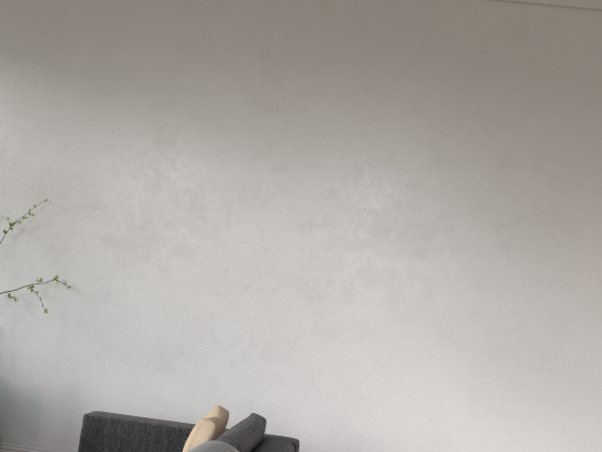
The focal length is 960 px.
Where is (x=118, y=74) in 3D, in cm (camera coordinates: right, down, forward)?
(-129, -107, 678)

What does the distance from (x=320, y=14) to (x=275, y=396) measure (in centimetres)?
265

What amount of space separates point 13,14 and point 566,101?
12.9 feet

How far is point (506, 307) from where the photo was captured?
6.40 metres

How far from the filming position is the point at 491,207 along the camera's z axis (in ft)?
21.2

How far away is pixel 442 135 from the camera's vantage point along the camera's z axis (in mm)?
6549

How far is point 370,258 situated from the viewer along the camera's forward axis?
6.51 m

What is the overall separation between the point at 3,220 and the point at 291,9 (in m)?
2.50

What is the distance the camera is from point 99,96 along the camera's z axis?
677 centimetres

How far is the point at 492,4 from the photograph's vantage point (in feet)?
21.7

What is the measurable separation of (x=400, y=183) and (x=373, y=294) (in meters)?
0.78

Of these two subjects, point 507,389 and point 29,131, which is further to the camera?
point 29,131

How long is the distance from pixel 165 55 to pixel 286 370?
2.35 meters

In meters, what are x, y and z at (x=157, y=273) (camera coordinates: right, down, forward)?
(-0.99, 0.33, 6.61)

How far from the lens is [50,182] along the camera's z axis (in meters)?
6.74

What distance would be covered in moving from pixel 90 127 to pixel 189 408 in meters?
2.08

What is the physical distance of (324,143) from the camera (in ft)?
21.7

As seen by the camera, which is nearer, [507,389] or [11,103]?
[507,389]

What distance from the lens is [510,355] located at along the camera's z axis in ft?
20.9

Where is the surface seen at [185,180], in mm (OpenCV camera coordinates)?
(-803, -318, 6663)
